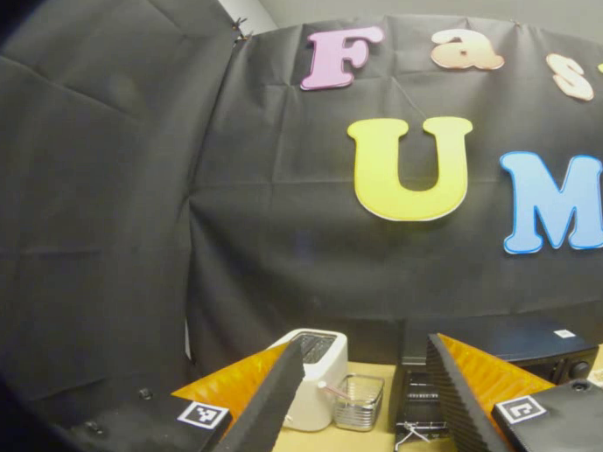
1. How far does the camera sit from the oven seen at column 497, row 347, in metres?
Maybe 0.335m.
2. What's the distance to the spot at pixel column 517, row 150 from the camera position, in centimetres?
Its depth is about 59.0cm.
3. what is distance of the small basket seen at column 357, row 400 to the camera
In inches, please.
14.9in from the camera.
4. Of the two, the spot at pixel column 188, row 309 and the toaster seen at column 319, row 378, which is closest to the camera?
Closer: the toaster seen at column 319, row 378
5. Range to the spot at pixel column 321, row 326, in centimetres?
It's about 72.2cm away.
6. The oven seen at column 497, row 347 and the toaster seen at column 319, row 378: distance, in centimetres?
Looks like 29.8cm.
